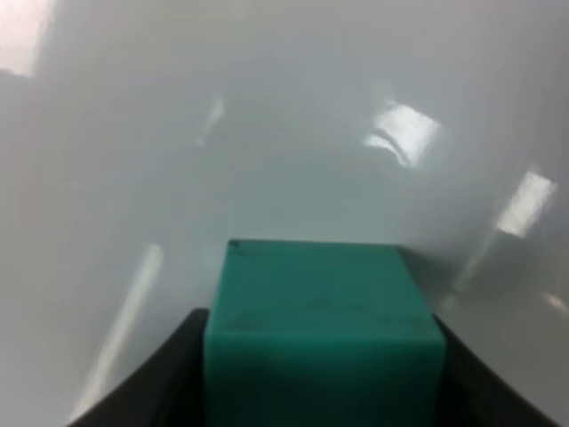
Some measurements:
<question>Does the gap between the lens and pixel <537, 124> exceed 2 in? Return a boolean.</question>
<answer>true</answer>
<question>Does the gap between the lens and pixel <220, 339> exceed 1.6 in? Return a boolean.</question>
<answer>true</answer>
<question>Does the gap between the lens and pixel <525, 58> exceed 2.4 in? Return a boolean.</question>
<answer>true</answer>
<question>Does the gap between the lens and pixel <400, 338> exceed 6.3 in? Return a boolean.</question>
<answer>false</answer>
<question>Does the gap between the lens and pixel <532, 20> exceed 3 in? Return a boolean.</question>
<answer>true</answer>
<question>Does the gap between the lens and pixel <540, 47> exceed 3 in? Return a boolean.</question>
<answer>true</answer>
<question>Estimate the real-world distance between pixel <537, 124> and pixel <400, 338>. A rough figure will do.</question>
<answer>around 2 in</answer>
<question>What distance separates pixel <486, 62> from the camera? A rough figure will do.</question>
<answer>around 5 in</answer>
